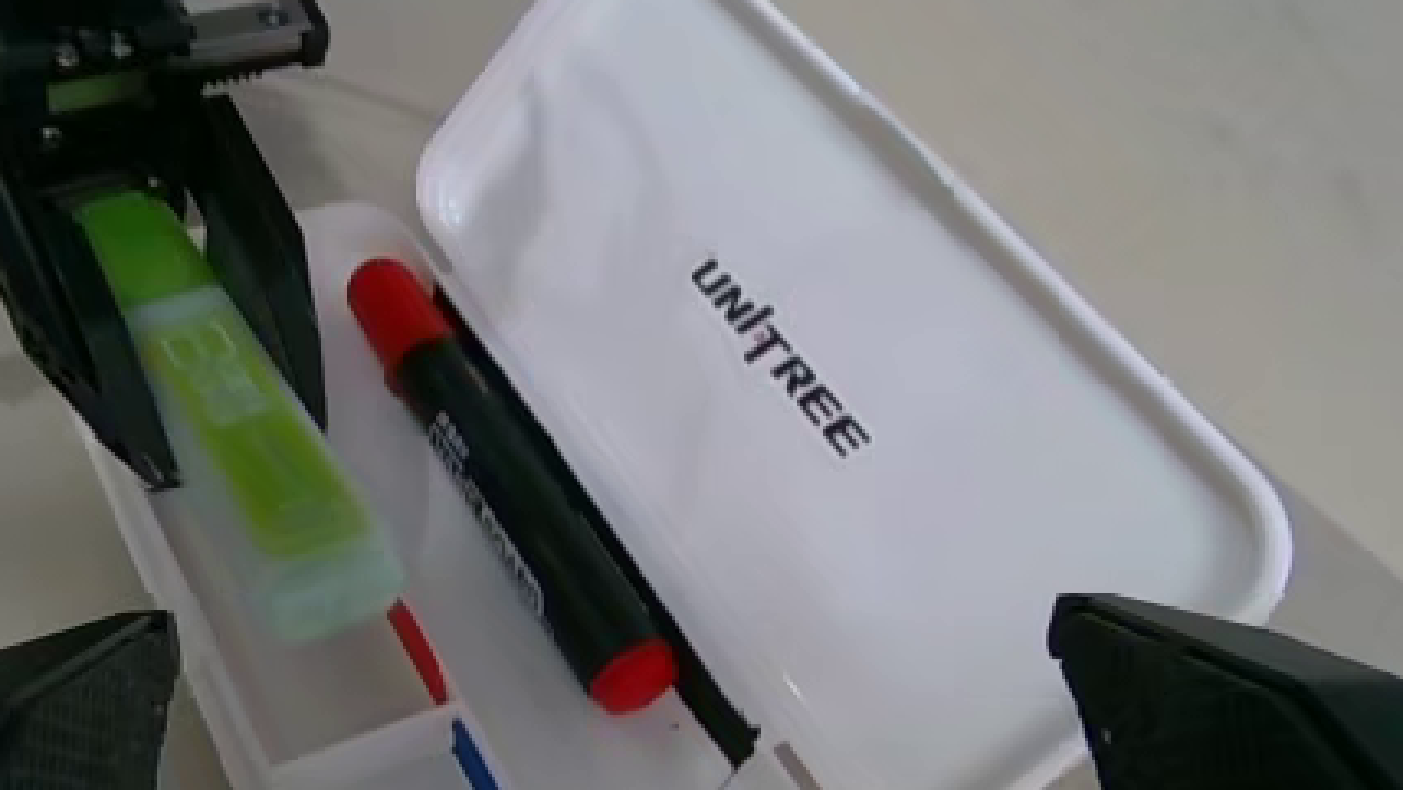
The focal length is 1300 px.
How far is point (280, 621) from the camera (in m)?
0.22
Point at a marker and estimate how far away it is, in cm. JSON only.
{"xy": [552, 555], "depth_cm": 25.9}
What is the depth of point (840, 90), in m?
0.25
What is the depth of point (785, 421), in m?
0.25
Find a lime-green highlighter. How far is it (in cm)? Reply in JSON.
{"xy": [267, 493], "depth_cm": 21.7}
